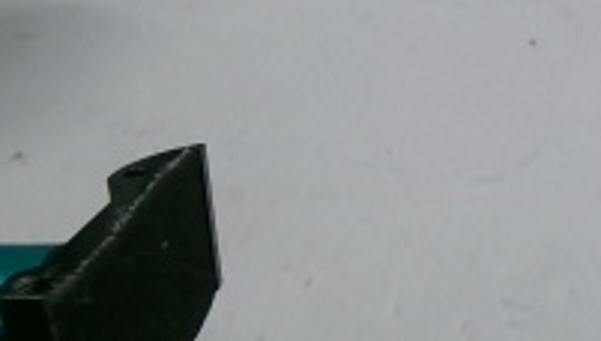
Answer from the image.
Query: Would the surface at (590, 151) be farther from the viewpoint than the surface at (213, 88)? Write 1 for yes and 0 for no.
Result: 0
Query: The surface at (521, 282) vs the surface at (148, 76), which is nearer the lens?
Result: The surface at (521, 282), I think.
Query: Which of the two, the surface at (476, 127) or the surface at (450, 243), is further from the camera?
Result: The surface at (476, 127) is the more distant one.
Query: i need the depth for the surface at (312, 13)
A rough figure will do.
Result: Somewhere near 470 mm.
